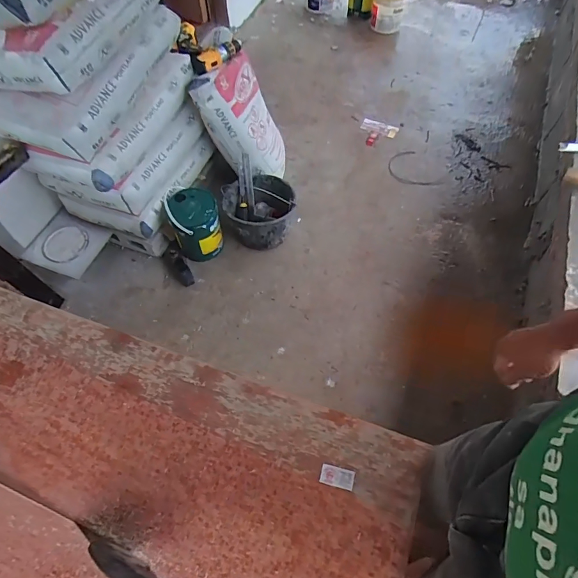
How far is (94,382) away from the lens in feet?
2.461

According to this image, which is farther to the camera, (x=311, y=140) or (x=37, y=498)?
(x=311, y=140)

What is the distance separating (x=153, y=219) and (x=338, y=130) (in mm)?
1033

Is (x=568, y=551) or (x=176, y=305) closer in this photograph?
(x=568, y=551)

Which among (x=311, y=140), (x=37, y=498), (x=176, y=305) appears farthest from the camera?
(x=311, y=140)

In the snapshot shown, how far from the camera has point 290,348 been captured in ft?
4.555

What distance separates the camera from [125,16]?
1056mm

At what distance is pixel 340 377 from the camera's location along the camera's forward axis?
4.481 feet

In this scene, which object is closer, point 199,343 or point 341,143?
point 199,343

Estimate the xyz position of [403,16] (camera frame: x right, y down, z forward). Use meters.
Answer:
(0.643, -1.524, 2.297)

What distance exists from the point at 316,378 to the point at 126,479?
772mm

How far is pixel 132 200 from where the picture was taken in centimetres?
130.4

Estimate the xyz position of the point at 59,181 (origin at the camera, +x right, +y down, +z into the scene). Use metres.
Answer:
(-0.709, -0.331, 1.268)

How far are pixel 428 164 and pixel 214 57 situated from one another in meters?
1.014

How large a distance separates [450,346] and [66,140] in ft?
4.213

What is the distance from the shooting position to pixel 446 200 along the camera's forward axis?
1.716 metres

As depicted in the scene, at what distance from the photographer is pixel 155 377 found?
750 mm

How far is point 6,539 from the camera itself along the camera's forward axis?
0.614 metres

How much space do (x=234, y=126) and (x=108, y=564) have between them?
50.88 inches

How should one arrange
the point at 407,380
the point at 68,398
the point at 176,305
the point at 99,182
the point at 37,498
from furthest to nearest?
the point at 176,305 > the point at 407,380 > the point at 99,182 > the point at 68,398 > the point at 37,498

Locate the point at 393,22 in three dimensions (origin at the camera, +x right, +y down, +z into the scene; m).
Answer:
(0.586, -1.496, 2.299)

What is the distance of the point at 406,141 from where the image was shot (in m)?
1.899

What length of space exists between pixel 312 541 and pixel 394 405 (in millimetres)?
765
